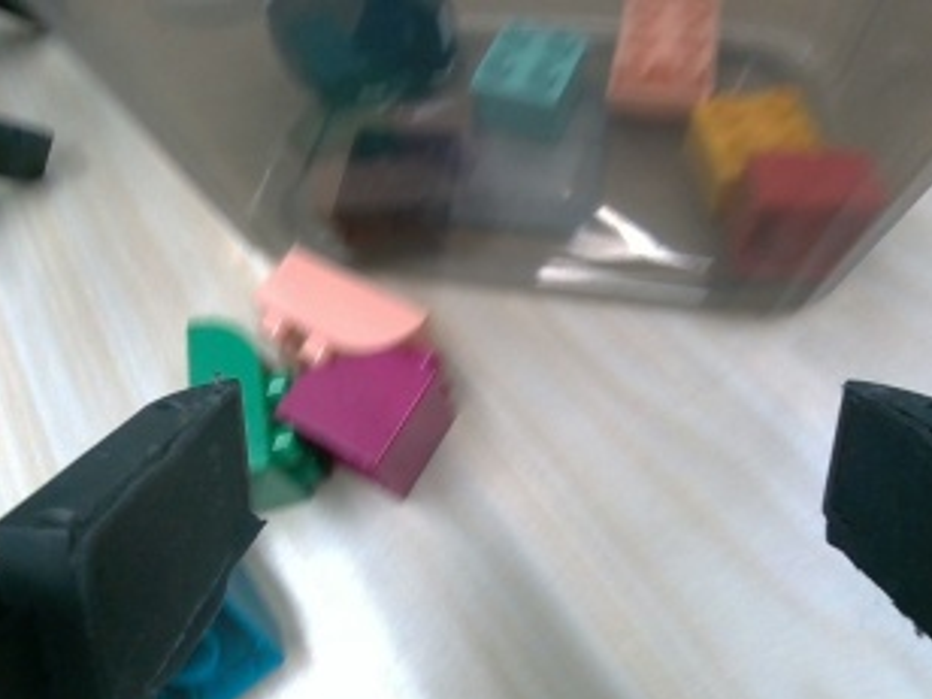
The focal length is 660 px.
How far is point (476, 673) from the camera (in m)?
0.16
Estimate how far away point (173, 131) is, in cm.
16.7
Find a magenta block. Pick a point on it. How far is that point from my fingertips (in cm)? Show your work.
Where the fingertips would meet: at (531, 401), depth ≈ 11.2 cm
Magenta block: at (367, 406), depth ≈ 16.3 cm
Ahead = object depth - fingertip depth = 16.3 - 11.2 = 5.1 cm
Right of the fingertips ≈ -3.6 cm
Down from the fingertips ≈ 0.4 cm
Distance = sqrt(ahead^2 + right^2 + down^2) = sqrt(5.1^2 + (-3.6)^2 + 0.4^2) = 6.3 cm
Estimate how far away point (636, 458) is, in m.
0.18
